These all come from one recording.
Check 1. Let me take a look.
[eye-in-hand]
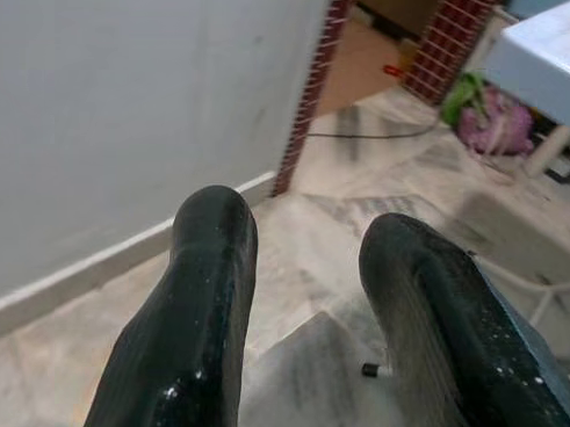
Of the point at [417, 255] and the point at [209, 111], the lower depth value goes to the point at [417, 255].
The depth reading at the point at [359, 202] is one thousand three hundred forty-one millimetres.
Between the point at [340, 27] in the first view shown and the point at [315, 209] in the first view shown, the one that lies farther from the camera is the point at [315, 209] in the first view shown.
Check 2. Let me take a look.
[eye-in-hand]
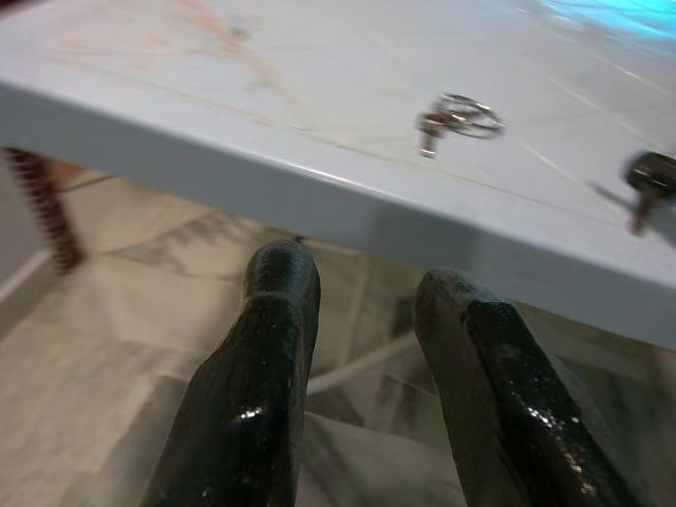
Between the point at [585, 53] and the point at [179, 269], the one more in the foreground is the point at [585, 53].
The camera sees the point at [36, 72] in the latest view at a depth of two hundred twenty-two millimetres.
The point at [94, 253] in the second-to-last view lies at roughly nine hundred sixteen millimetres from the camera.
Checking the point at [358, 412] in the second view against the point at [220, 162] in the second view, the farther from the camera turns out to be the point at [358, 412] in the second view.
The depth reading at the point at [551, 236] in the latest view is two hundred twelve millimetres.
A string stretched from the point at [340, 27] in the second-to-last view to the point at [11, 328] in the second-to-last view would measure eight hundred seventy-two millimetres.
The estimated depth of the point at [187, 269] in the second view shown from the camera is one thousand thirty-nine millimetres.
